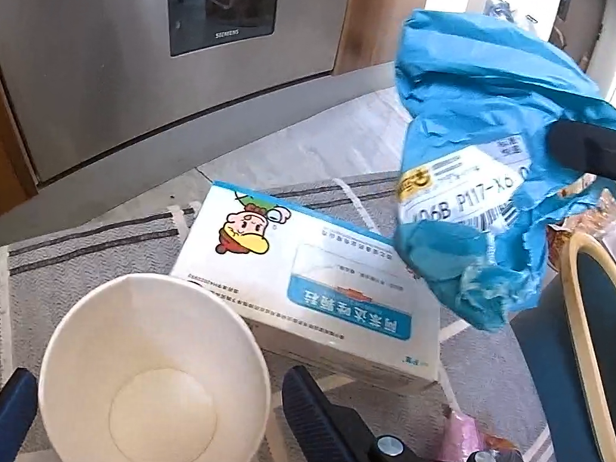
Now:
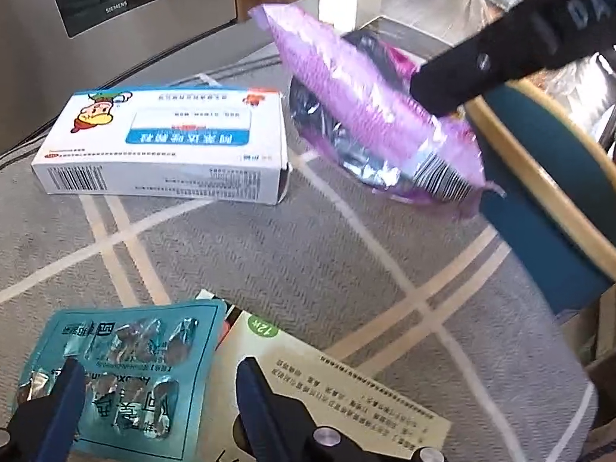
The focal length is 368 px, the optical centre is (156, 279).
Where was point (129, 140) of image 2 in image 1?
[291, 295]
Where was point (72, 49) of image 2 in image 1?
[166, 70]
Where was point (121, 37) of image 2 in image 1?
[222, 68]
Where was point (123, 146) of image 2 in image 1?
[285, 304]
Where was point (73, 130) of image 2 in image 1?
[219, 248]
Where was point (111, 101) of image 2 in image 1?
[265, 216]
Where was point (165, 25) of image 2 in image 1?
[266, 64]
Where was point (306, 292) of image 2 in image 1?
out of view
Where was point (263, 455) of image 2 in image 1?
on the gripper
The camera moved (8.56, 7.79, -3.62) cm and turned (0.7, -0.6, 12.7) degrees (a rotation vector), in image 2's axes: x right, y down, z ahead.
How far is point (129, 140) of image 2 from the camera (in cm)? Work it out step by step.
Same point in image 1: (291, 295)
Lens distortion: too large to triangulate
Estimated depth ≈ 21.0 cm
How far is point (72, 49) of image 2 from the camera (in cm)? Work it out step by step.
Same point in image 1: (166, 70)
Lens distortion: too large to triangulate
Estimated depth ≈ 45.3 cm
